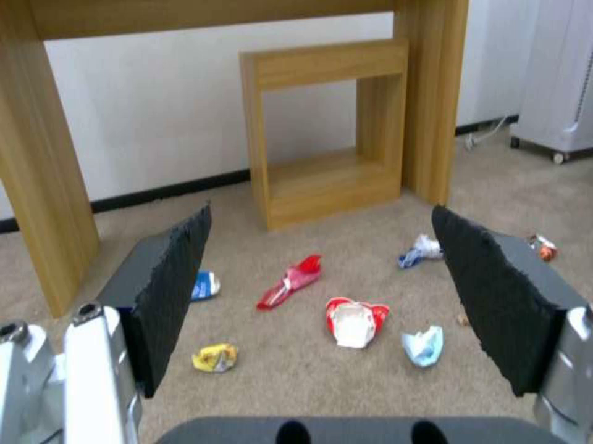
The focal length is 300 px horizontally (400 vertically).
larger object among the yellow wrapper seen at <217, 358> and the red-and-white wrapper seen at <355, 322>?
the red-and-white wrapper
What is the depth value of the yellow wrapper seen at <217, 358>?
669 millimeters
